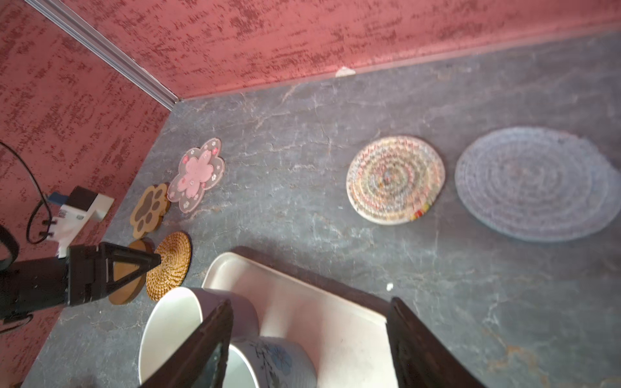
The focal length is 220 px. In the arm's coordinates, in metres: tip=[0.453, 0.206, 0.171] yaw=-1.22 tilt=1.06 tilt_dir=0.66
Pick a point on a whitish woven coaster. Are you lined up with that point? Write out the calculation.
Whitish woven coaster: at (395, 175)
Where the gripper would land if lowered vertically: (375, 316)
Gap right in the image: about 0.044 m
Gap up in the image: about 0.133 m
Image right, in the arm's axes = (cos(yaw), sin(yaw)) = (cos(-1.22), sin(-1.22)) = (0.344, -0.939)
Image up, in the arm's axes = (-sin(yaw), cos(yaw)) = (0.939, 0.344)
Move = gap right * image right + gap up * image up = 0.044 * (0.344, -0.939) + 0.133 * (0.939, 0.344) = (0.140, 0.004) m
Target = tip + move = (0.453, 0.206) + (0.140, 0.004) = (0.593, 0.210) m
Length of the move = sqrt(0.140^2 + 0.004^2) = 0.140 m
Lined up (within 0.02 m)? 0.140 >= 0.02, so no
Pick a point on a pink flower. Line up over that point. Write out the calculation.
Pink flower: at (199, 170)
Where the gripper would land if lowered vertically: (375, 316)
Gap right in the image: about -0.315 m
Gap up in the image: about 0.248 m
Image right, in the arm's axes = (cos(yaw), sin(yaw)) = (cos(-1.22), sin(-1.22)) = (0.344, -0.939)
Image up, in the arm's axes = (-sin(yaw), cos(yaw)) = (0.939, 0.344)
Move = gap right * image right + gap up * image up = -0.315 * (0.344, -0.939) + 0.248 * (0.939, 0.344) = (0.125, 0.381) m
Target = tip + move = (0.453, 0.206) + (0.125, 0.381) = (0.578, 0.587) m
Length of the move = sqrt(0.125^2 + 0.381^2) = 0.401 m
Lined up before the move (within 0.02 m)? 0.401 >= 0.02, so no
